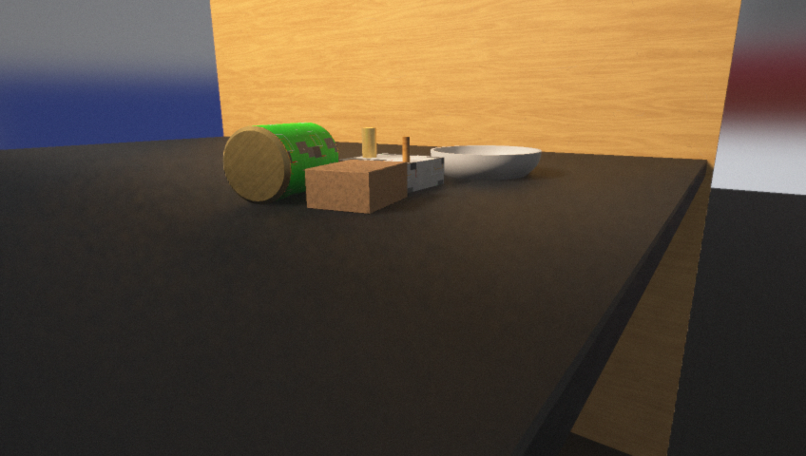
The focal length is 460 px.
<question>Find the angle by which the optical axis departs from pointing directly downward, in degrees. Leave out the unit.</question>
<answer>75</answer>
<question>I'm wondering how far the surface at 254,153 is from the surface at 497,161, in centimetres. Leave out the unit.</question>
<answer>28.5</answer>
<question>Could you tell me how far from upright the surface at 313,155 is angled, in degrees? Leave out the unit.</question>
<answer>10</answer>
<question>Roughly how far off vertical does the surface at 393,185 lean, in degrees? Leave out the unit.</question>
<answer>0</answer>
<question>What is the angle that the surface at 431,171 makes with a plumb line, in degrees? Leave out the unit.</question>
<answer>0</answer>
